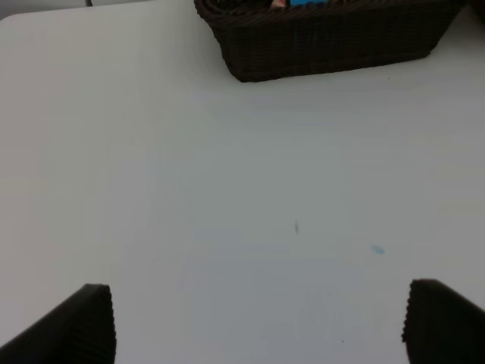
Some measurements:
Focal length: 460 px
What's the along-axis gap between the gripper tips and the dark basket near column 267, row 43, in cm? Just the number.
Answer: 36.4
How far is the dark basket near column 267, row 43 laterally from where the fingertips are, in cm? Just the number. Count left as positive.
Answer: -1.9
